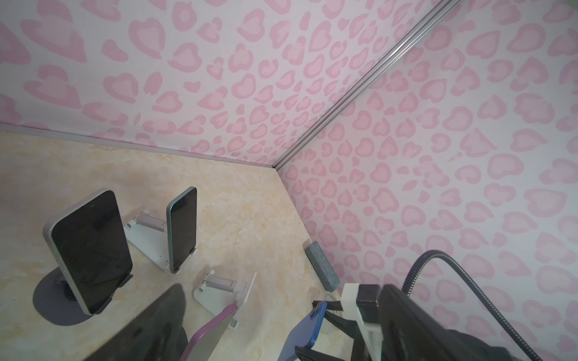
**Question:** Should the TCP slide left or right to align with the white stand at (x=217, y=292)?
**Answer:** Left

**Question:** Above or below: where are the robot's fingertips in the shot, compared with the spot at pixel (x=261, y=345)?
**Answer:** Above

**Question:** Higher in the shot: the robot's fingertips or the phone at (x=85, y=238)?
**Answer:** The phone at (x=85, y=238)

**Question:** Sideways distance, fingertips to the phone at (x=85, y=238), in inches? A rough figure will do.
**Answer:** 8 inches left

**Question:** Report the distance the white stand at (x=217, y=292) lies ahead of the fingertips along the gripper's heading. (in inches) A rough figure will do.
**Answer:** 9 inches

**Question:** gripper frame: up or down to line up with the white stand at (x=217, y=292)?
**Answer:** Down

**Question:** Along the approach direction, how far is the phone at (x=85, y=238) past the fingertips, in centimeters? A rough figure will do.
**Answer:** 11 centimeters

